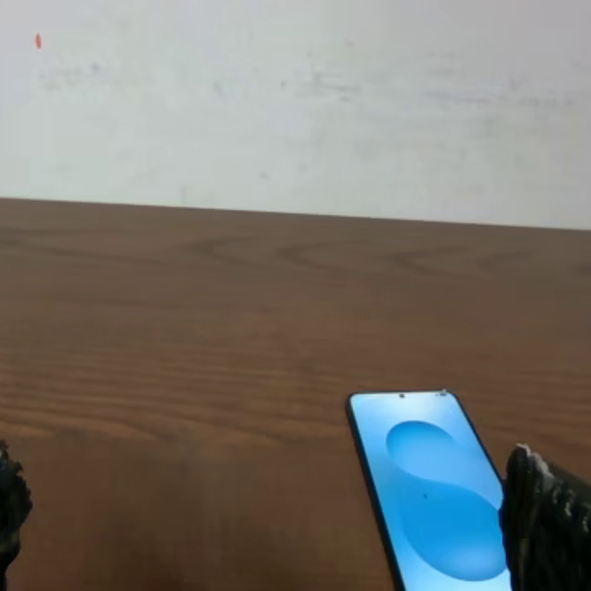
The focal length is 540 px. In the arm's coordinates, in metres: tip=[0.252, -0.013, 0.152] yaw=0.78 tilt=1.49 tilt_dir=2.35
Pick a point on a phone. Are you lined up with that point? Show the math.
Phone: at (435, 486)
Spot straight below the gripper: below the image
Error right in the image ≈ 0.103 m
Error up in the image ≈ 0.133 m
Image right, in the arm's axes = (cos(yaw), sin(yaw)) = (cos(0.78), sin(0.78)) = (0.711, 0.703)
Image up, in the arm's axes = (-sin(yaw), cos(yaw)) = (-0.703, 0.711)
Move = error right · image right + error up · image up = 0.103 · (0.711, 0.703) + 0.133 · (-0.703, 0.711) = (-0.020, 0.167) m
New position = tip + move = (0.252, -0.013) + (-0.020, 0.167) = (0.232, 0.154) m
Distance to move = √((-0.020)² + 0.167²) = 0.168 m
Lined up (within 0.02 m)? 0.168 ≥ 0.02, so no
